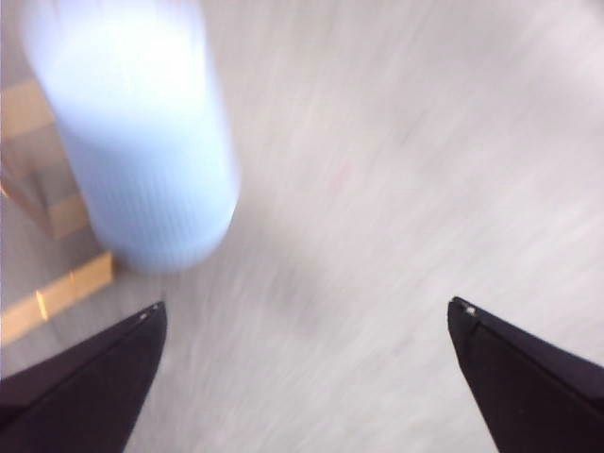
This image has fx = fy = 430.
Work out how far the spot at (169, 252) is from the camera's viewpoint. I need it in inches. 8.9 inches
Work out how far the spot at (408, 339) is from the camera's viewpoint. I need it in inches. 12.1 inches
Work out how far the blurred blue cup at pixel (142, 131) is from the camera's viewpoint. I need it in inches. 5.9 inches
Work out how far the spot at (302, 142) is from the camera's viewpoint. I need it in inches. 13.5 inches
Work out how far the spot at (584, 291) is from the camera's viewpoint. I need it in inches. 14.4 inches
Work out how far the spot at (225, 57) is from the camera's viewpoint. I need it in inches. 14.0 inches
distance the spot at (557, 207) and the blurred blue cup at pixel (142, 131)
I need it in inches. 14.7 inches
